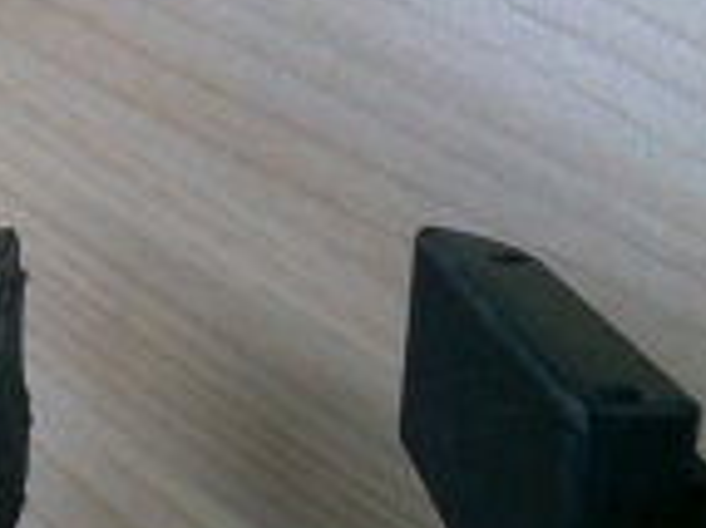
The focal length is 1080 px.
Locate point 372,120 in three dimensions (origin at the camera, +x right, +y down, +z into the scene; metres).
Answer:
(0.002, -0.018, 0.138)

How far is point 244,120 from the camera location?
0.448 ft

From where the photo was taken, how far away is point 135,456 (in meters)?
0.131

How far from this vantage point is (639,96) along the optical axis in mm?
143

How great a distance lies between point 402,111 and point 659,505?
74 millimetres

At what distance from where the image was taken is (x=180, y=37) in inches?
5.38

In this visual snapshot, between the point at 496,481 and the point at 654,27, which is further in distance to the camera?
the point at 654,27

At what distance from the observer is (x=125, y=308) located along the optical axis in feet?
0.434

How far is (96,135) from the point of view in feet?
0.440

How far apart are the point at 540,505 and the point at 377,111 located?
71mm

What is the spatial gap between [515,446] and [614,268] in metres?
0.063

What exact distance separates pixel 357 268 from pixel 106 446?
0.125 ft

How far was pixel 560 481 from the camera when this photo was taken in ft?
0.247

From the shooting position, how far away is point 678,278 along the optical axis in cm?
14.1

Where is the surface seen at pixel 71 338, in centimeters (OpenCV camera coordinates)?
(-3.5, 0.9, 13.1)

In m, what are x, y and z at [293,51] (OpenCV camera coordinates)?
(-0.008, -0.027, 0.138)

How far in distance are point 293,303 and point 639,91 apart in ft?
0.165

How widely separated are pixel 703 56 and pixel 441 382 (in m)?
0.070

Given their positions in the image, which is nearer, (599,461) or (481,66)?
(599,461)

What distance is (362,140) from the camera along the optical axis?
0.138 metres
